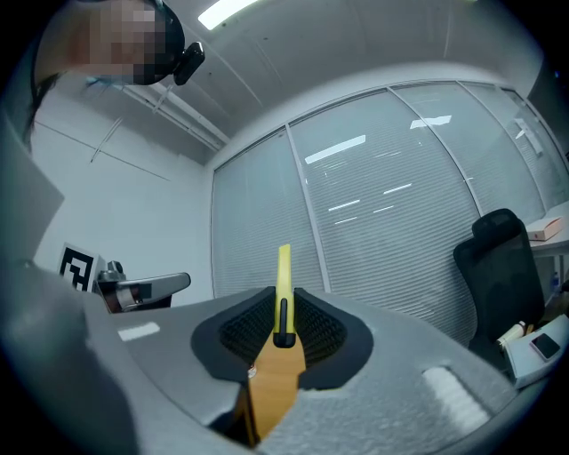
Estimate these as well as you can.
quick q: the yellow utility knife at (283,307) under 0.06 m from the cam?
no
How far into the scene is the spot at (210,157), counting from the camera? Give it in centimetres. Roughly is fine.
162 cm
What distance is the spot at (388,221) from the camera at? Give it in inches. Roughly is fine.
24 in
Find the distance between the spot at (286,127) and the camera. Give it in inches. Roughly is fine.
43 in
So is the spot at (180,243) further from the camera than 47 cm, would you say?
yes
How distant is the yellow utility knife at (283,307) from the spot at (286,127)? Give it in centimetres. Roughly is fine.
138 cm
